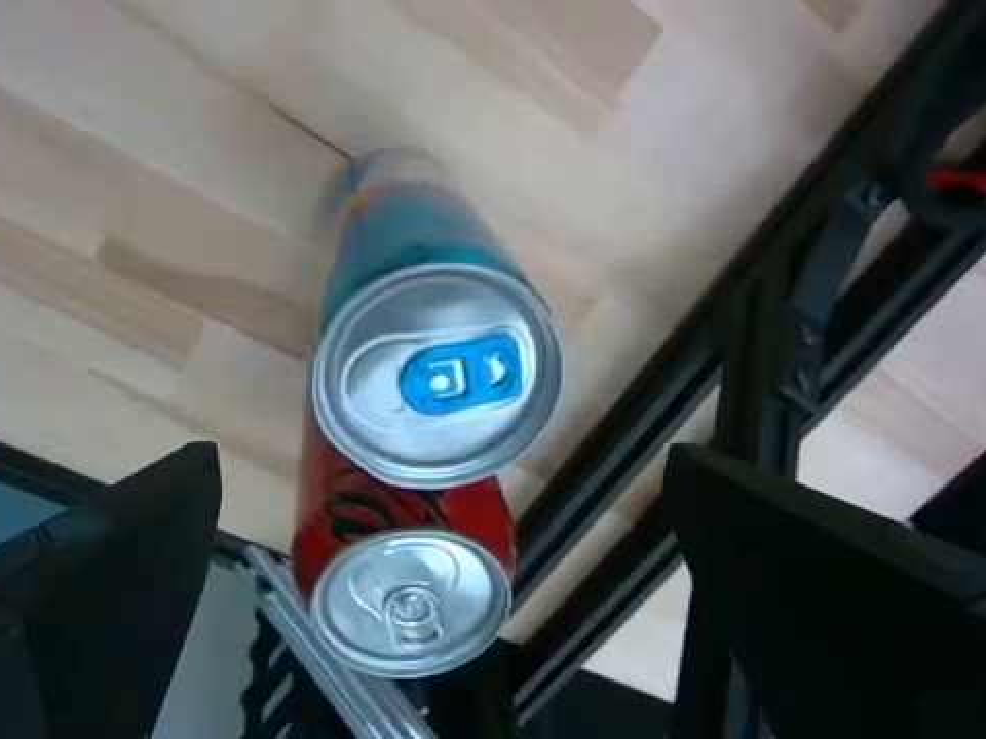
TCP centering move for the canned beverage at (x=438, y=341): 0.002 m left / 0.013 m up
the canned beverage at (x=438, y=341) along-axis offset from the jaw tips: 0.031 m
